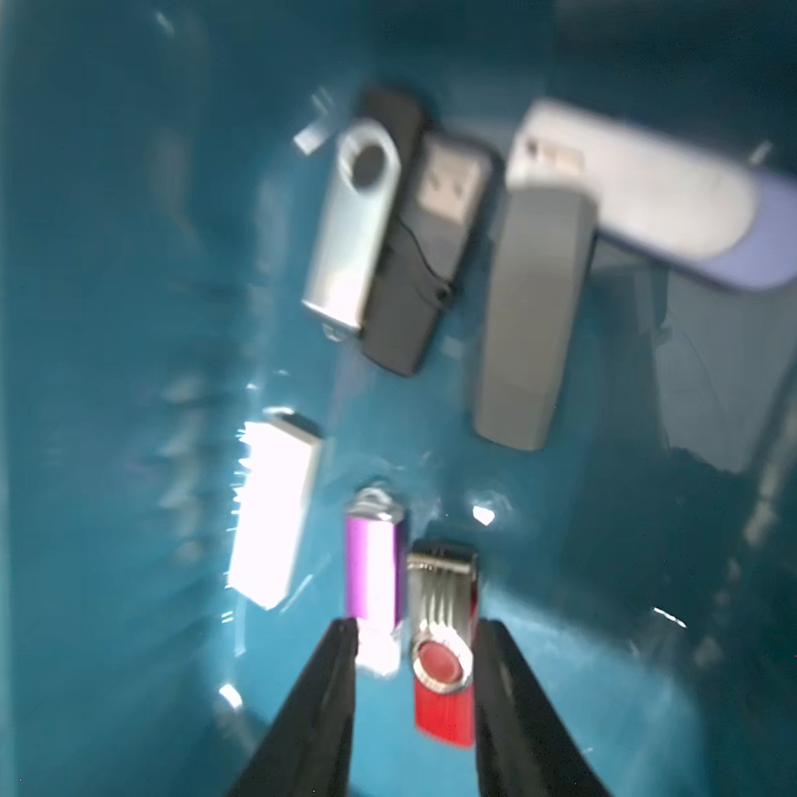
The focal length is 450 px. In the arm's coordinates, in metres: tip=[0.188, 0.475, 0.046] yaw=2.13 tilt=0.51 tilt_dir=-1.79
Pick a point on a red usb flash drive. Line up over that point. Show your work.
Red usb flash drive: pixel (444, 662)
Going straight down, the gripper lands at: (452, 591)
Offset right in the picture ≈ -0.002 m
Offset up in the picture ≈ -0.019 m
Picture right, in the arm's axes = (cos(yaw), sin(yaw)) = (cos(2.13), sin(2.13)) = (-0.531, 0.848)
Picture up, in the arm's axes = (-sin(yaw), cos(yaw)) = (-0.848, -0.531)
Move = offset right * picture right + offset up * picture up = -0.002 * (-0.531, 0.848) + (-0.019) * (-0.848, -0.531) = (0.017, 0.008) m
New position = tip + move = (0.188, 0.475) + (0.017, 0.008) = (0.205, 0.483) m
Distance to move = sqrt(0.017^2 + 0.008^2) = 0.019 m
Lined up before the move (within 0.02 m)? 0.019 < 0.02, so yes
